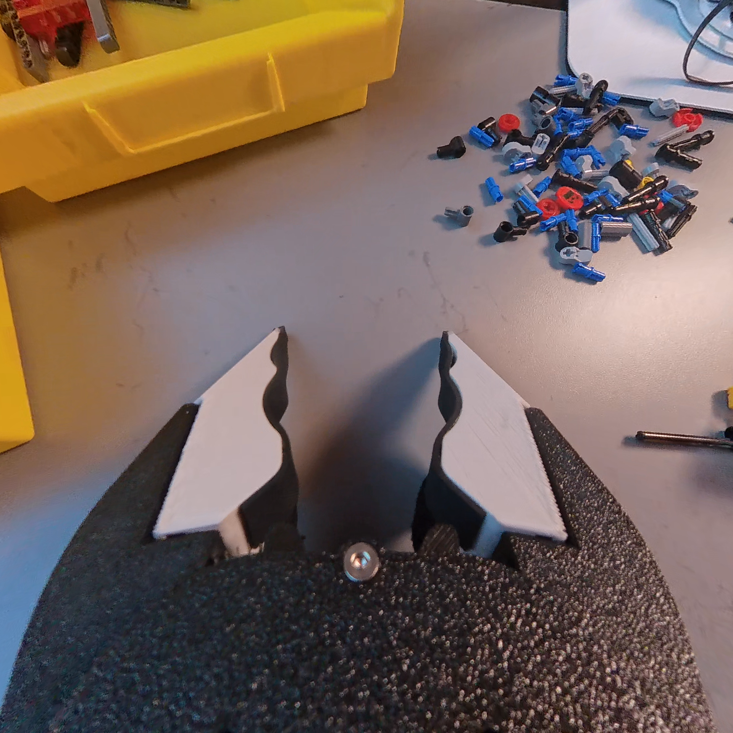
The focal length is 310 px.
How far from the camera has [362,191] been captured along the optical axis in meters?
0.18

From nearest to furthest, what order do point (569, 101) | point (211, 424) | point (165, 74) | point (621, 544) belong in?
point (621, 544) → point (211, 424) → point (165, 74) → point (569, 101)

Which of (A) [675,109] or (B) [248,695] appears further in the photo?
(A) [675,109]

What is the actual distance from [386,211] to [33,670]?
19.3cm

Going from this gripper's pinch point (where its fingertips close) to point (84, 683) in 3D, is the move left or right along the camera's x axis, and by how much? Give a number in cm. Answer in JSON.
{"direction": "left", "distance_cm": 3.8}

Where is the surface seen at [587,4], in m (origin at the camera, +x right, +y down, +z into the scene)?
(0.154, -0.252, 0.214)

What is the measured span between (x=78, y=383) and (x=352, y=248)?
0.483 ft

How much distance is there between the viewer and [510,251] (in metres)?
0.17

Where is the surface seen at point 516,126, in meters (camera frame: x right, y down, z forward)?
(0.091, -0.145, 0.186)

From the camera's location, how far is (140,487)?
0.07 m

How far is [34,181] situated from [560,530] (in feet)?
0.77

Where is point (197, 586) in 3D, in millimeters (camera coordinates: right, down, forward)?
(-27, 35, 49)

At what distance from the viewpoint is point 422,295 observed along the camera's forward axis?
0.16 meters

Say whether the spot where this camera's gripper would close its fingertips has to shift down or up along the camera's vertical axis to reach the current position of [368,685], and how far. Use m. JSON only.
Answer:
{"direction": "down", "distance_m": 0.056}

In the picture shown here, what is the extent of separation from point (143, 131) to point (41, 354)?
11.5 cm

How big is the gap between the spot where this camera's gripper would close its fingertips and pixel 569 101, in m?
0.20

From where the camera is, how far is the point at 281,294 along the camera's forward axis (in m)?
0.16

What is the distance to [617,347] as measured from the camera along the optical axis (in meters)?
0.15

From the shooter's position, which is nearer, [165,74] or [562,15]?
[165,74]

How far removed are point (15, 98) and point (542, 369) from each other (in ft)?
0.82

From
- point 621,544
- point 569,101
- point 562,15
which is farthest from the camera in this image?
point 562,15

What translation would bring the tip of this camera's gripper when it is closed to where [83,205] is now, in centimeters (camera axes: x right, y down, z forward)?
(-15.5, -7.4, 1.6)

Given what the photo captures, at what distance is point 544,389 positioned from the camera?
14.8cm

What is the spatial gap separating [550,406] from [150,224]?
0.745ft

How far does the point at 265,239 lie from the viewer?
167 mm

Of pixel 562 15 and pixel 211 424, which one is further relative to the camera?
pixel 562 15

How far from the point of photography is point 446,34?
0.689 ft
